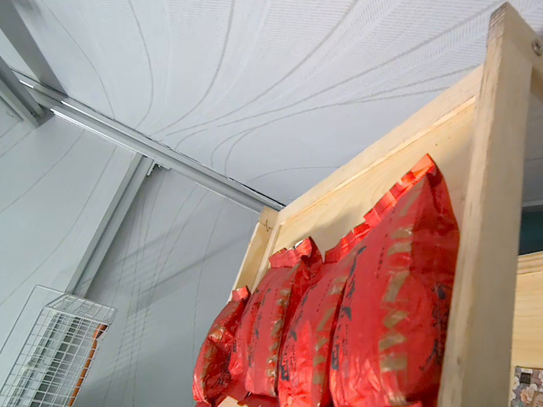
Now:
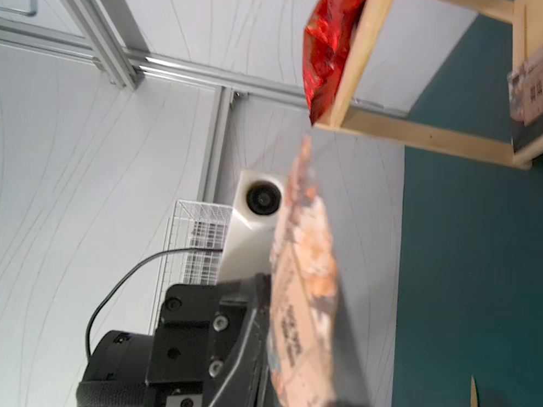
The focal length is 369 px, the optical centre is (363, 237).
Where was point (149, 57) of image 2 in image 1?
[64, 100]
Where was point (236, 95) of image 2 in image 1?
[156, 166]
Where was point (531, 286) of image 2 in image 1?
out of view
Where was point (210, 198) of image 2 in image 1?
[94, 267]
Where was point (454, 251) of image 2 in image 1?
out of view
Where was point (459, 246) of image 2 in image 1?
out of view
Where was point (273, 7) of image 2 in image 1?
[211, 137]
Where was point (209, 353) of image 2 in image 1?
moved
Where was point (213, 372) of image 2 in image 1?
moved
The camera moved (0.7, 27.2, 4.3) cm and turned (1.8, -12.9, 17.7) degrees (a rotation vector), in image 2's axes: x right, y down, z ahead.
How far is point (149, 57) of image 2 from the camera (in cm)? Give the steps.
Same point in image 1: (64, 100)
Lens distortion: small, but non-square pixels can throw off triangulation
Estimated depth ≈ 71.1 cm
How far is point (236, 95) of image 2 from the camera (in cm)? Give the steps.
Same point in image 1: (156, 166)
Lens distortion: small, but non-square pixels can throw off triangulation
Estimated depth ≈ 78.9 cm
